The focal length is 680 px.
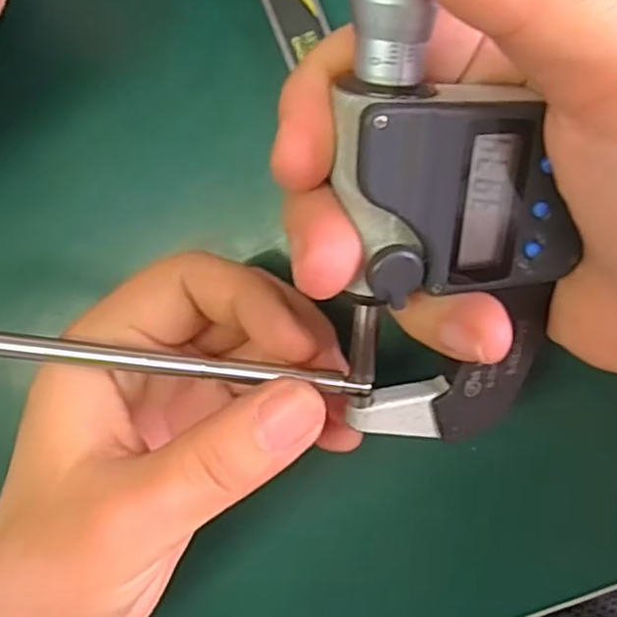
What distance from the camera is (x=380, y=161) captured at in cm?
12.4

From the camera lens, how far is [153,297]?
0.598 ft

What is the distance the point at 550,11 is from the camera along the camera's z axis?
0.339ft

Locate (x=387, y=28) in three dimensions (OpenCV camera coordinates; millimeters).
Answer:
(15, -52, 123)

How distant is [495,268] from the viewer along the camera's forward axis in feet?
0.479

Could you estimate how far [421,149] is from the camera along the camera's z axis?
0.125 meters

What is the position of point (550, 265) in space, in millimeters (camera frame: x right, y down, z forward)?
(56, -10, 149)

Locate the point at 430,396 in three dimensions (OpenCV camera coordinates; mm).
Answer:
(33, 21, 174)

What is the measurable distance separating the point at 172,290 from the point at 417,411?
7.0cm

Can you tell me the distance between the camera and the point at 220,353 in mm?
203

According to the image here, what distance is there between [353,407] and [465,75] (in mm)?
83

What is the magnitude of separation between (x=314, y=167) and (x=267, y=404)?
57mm

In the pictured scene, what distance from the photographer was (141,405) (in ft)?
0.620

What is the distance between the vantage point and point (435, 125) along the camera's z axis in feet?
0.406

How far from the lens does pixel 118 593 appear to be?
0.544 feet
